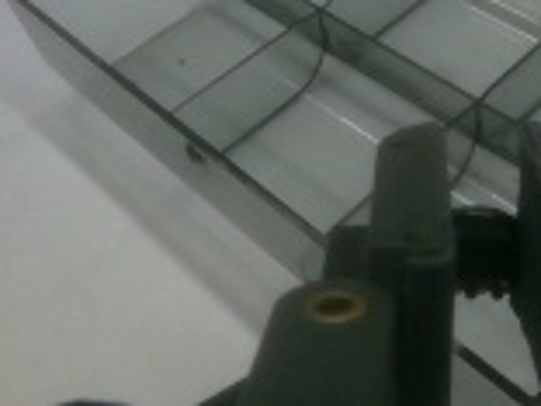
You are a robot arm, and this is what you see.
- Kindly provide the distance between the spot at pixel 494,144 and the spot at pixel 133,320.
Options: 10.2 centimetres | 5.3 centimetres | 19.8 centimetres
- 10.2 centimetres
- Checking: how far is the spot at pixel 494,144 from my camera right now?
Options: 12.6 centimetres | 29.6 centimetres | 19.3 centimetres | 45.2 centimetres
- 19.3 centimetres
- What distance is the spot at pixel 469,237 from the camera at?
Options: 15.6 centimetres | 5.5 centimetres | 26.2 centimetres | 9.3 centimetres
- 9.3 centimetres
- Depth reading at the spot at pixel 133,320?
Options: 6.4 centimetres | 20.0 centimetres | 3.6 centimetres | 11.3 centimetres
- 20.0 centimetres
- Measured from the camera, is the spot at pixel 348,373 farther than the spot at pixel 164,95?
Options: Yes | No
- No
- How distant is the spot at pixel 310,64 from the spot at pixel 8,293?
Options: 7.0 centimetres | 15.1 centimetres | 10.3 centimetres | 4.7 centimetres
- 10.3 centimetres
